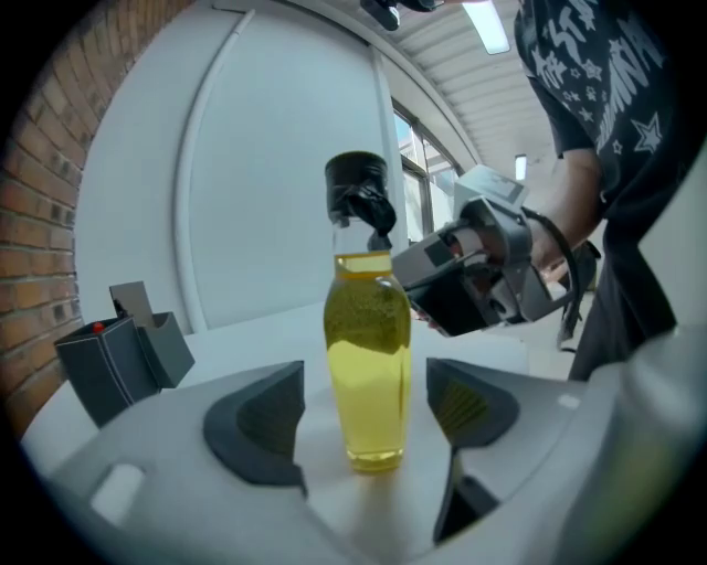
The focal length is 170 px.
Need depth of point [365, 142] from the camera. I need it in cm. Around 69 cm.
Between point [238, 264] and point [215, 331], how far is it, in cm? Around 20 cm, point to point.
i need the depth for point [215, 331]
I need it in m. Somewhere near 0.34 m.
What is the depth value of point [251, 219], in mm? Depth: 431 mm.
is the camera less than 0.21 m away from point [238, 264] Nope
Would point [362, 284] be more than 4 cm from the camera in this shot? Yep
